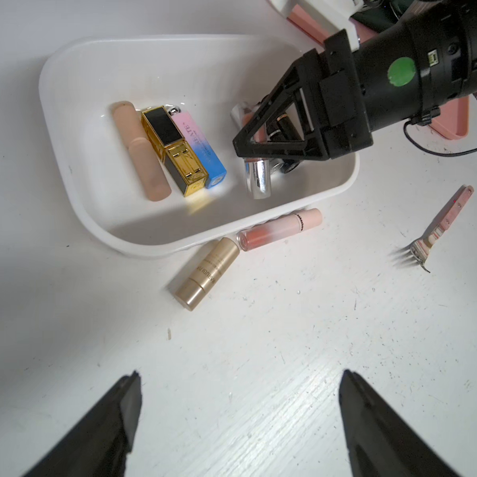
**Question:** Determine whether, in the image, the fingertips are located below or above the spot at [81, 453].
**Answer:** In the image, the fingertips are above the spot at [81, 453].

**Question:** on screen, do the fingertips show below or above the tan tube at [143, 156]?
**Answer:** In the picture, the fingertips are below the tan tube at [143, 156].

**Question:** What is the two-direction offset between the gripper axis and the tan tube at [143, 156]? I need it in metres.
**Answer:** In the tool frame, pointing the fingers straight at the tan tube at [143, 156] calls for a shift of 0.085 m left and 0.038 m up.

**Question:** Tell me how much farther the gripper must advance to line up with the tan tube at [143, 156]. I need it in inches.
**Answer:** 6.9 in.

